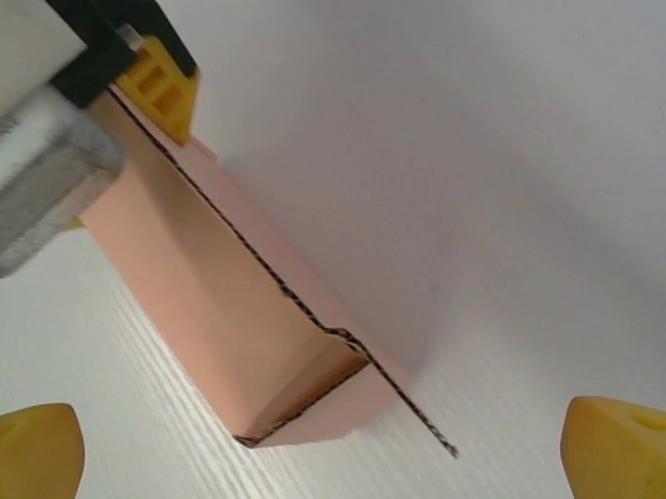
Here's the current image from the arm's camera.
The distance from the camera to the spot at [394, 292] is 24.8 cm.
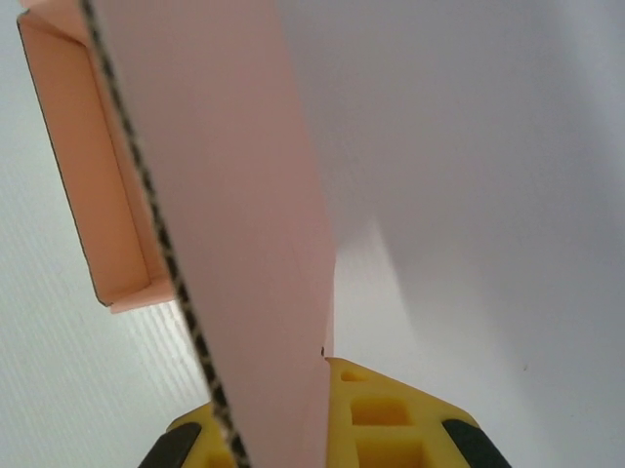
The distance from the camera to the spot at [306, 138] is 20.1 cm.
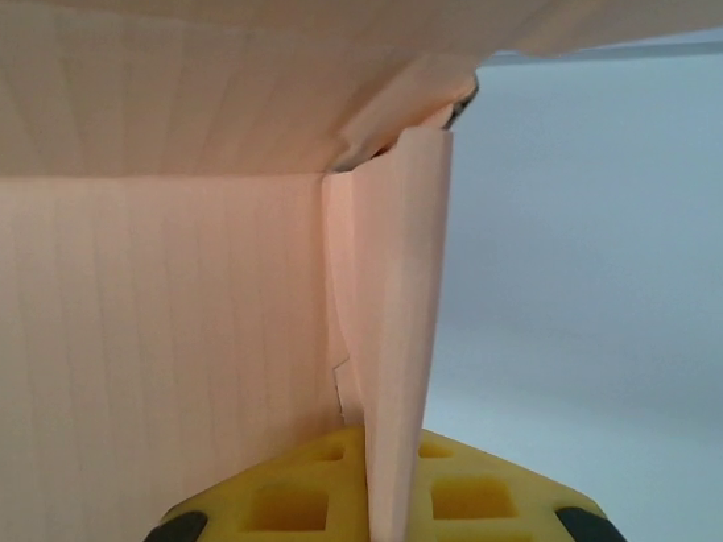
The distance from the camera to the spot at [705, 408] is 28.6 cm.
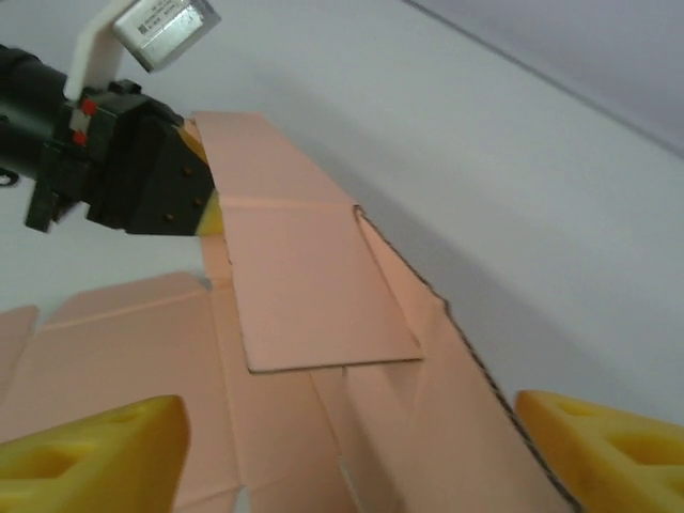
The distance from the camera to the spot at [269, 16] is 50.9 cm.
